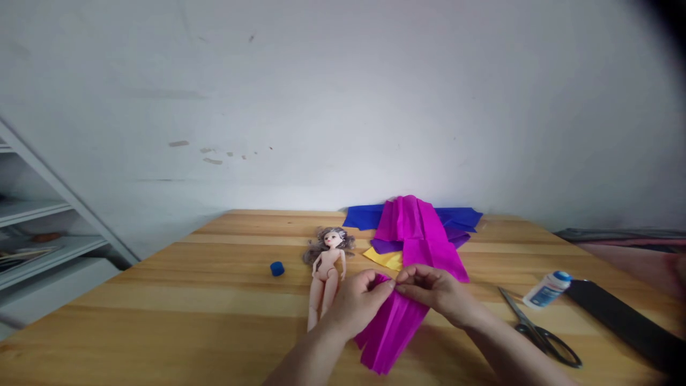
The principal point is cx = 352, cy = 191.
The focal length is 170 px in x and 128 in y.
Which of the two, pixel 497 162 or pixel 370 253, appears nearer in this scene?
pixel 370 253

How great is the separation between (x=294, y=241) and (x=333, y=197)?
0.853 feet

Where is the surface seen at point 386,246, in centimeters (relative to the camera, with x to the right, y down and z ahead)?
(9.8, 21.0, 48.5)

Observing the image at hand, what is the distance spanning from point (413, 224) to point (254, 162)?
2.072 ft

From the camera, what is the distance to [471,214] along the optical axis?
1.961ft

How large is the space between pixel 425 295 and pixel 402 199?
0.460 metres

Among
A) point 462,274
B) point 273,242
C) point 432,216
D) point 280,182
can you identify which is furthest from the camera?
point 280,182

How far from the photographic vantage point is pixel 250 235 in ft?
1.812

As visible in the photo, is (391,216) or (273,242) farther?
(391,216)

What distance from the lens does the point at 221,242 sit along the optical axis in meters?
0.516

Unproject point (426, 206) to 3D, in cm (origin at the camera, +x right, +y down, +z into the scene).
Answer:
(28.1, 7.3, 63.8)

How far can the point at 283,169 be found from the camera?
0.638 metres

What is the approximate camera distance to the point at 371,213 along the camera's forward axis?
65.9 cm

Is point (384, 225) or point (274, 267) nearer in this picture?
point (274, 267)

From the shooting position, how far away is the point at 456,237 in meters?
0.521

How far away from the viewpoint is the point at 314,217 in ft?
2.226

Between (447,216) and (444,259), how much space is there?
22.9cm

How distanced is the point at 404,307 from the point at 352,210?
1.511 ft

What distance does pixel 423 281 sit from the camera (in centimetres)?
27.1

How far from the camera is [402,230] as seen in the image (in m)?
0.524

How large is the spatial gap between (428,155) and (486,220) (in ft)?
1.295

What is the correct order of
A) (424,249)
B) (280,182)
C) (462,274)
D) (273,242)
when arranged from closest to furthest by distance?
(462,274) → (424,249) → (273,242) → (280,182)

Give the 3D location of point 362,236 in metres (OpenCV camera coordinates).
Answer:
(0.033, 0.192, 0.542)
